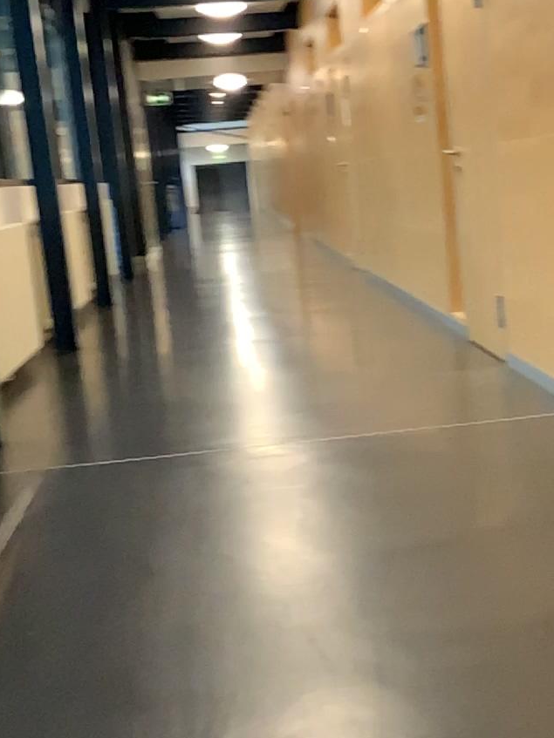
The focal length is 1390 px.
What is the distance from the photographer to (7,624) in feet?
12.2

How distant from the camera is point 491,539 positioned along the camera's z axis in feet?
13.3

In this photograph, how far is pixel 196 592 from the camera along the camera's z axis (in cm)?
384

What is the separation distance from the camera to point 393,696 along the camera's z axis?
122 inches
